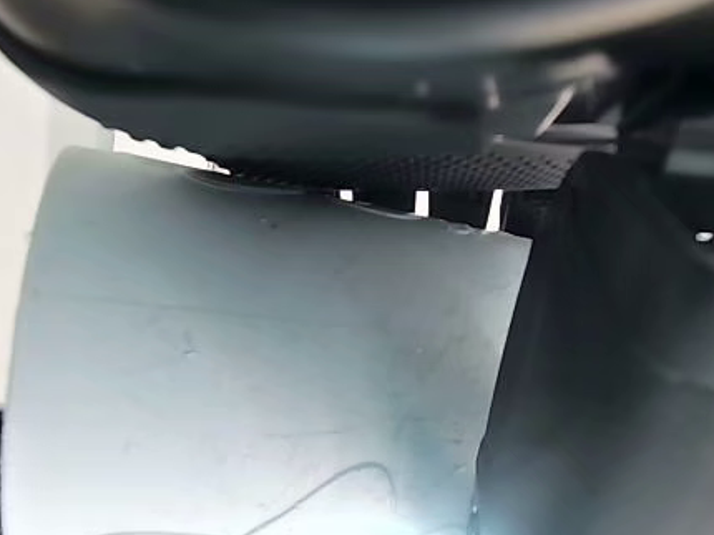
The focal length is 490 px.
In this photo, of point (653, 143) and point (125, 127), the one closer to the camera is point (653, 143).
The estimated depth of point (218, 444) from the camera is 8 centimetres.
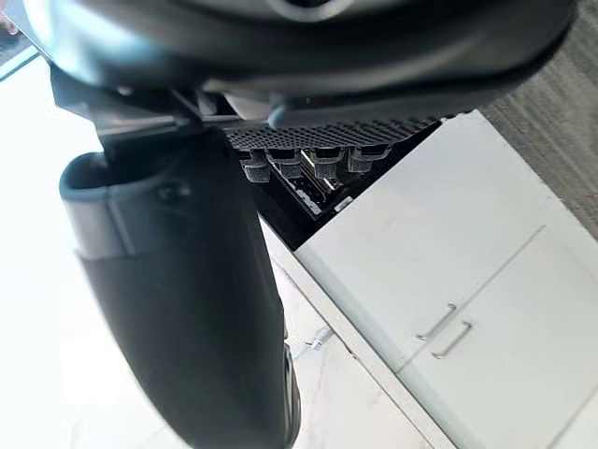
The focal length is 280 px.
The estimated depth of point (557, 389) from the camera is 76 centimetres.
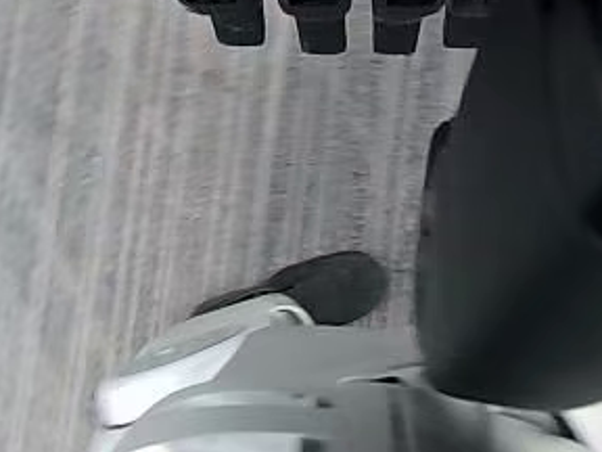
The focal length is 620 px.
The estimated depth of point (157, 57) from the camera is 61 centimetres.
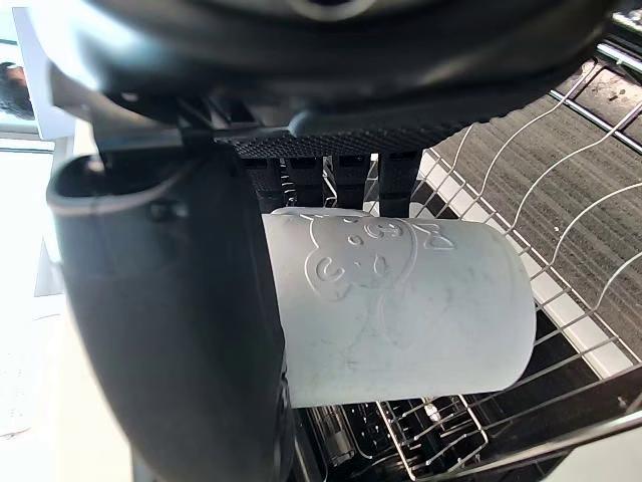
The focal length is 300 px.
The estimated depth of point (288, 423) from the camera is 7 centimetres.
